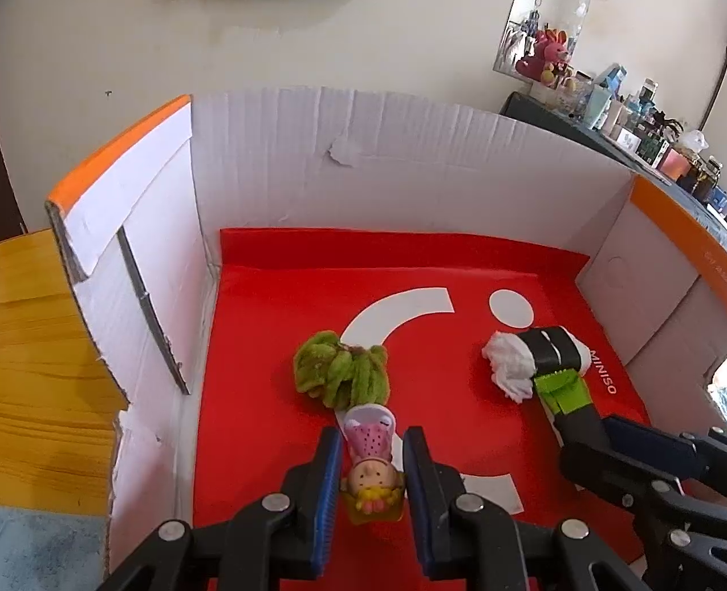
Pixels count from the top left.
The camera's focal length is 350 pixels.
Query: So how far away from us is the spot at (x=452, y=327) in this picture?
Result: 19.1 cm
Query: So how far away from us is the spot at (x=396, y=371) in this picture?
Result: 16.4 cm
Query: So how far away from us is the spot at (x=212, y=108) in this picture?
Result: 13.7 cm
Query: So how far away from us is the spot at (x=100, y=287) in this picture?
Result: 7.5 cm
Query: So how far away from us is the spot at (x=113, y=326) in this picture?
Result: 8.3 cm
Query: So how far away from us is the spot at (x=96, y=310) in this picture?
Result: 7.3 cm
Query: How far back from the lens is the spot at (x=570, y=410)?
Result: 13.5 cm
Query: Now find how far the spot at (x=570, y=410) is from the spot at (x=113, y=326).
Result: 18.2 cm
